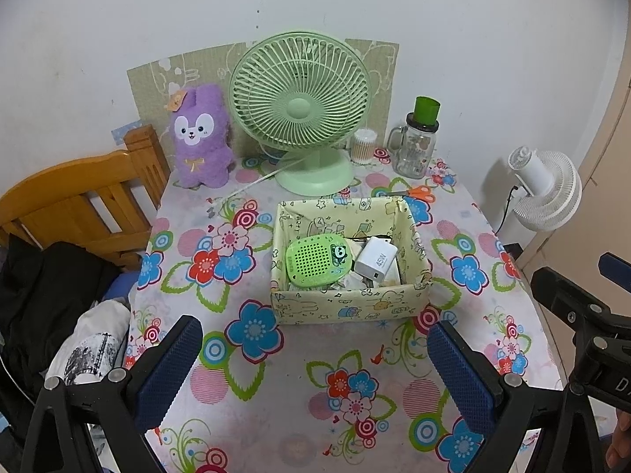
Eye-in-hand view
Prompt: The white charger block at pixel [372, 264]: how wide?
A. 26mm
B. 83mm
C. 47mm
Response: C

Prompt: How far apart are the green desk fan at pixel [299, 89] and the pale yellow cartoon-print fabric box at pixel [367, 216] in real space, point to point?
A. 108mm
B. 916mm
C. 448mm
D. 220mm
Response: D

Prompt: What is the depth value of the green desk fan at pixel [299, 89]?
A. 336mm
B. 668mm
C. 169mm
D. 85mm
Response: A

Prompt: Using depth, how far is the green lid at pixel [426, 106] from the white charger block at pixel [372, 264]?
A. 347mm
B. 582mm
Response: A

